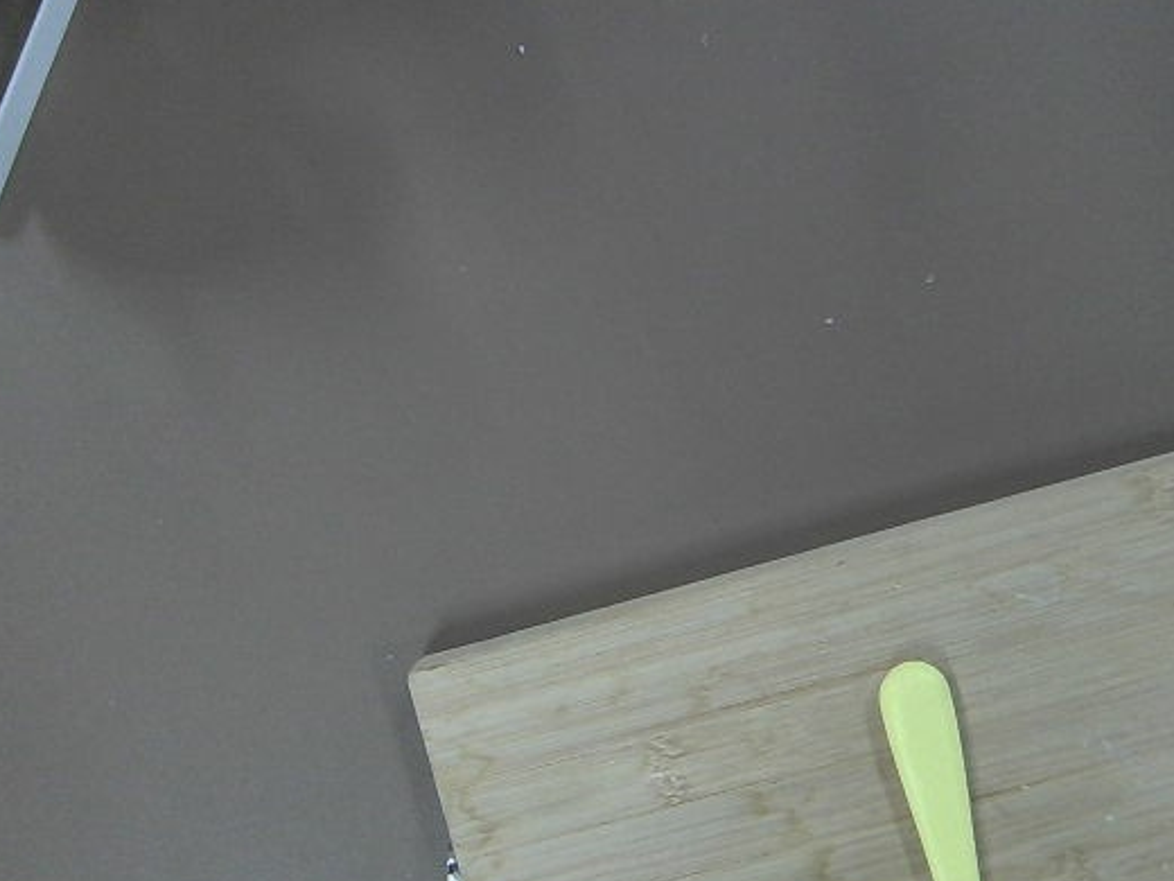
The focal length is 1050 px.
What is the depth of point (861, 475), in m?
0.344
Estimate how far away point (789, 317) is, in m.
0.344
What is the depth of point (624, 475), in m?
0.344
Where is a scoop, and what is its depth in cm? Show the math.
Position in the image: (917, 710)
Opposite edges: (913, 812), (968, 798)
Size in the image = sqrt((968 - 913)**2 + (812 - 798)**2) = 57 px
Real size ~ 1.7 cm
Distance = focal length * real size / size in the image = 1050 * 1.7 / 57 = 31.3 cm
